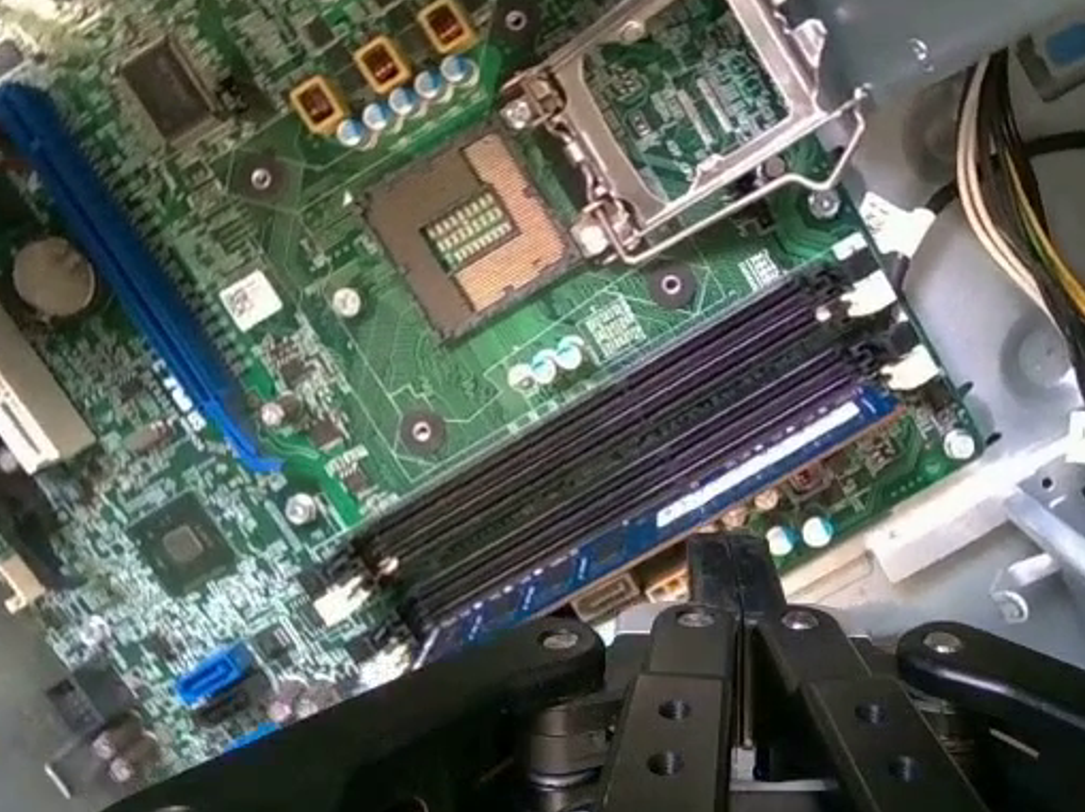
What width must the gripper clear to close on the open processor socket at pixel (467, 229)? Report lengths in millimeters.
39 mm

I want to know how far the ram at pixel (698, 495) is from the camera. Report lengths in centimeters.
19.9 cm

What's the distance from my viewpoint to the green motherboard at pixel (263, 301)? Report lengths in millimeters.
213 mm

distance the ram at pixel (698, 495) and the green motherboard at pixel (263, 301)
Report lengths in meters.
0.120 m

